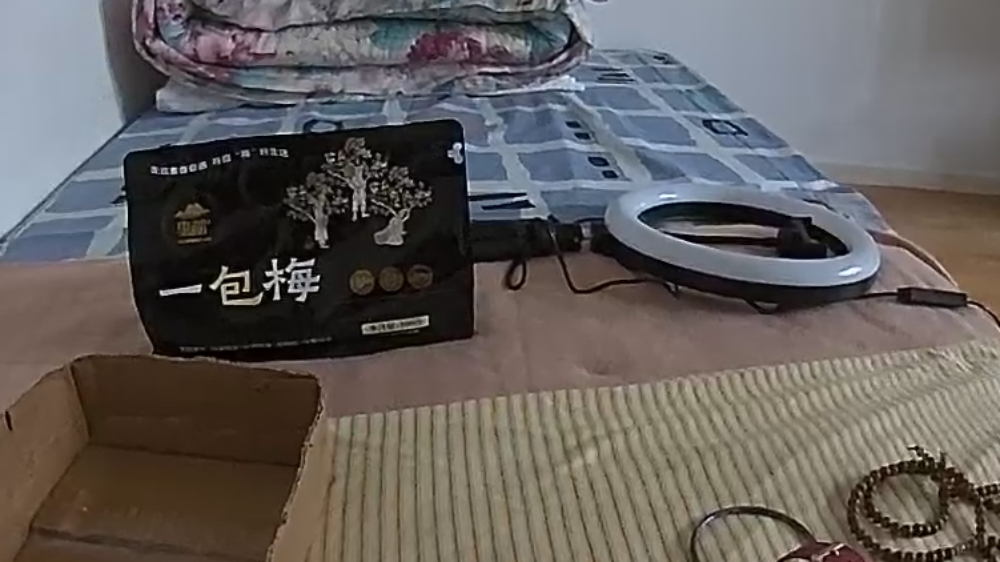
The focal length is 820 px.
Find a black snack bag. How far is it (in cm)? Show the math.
Pixel: (321, 240)
Edge pixels: (129, 262), (468, 228)
Size in pixels = sqrt((468 - 129)^2 + (262 - 228)^2) = 341 px
Actual size ≈ 23.5 cm
Depth = focal length * actual size / size in pixels = 820 * 23.5 / 341 = 56.5 cm
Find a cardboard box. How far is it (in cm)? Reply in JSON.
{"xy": [172, 486], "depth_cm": 43.0}
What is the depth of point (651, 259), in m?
0.648
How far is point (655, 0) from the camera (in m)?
1.643
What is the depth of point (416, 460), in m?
0.463
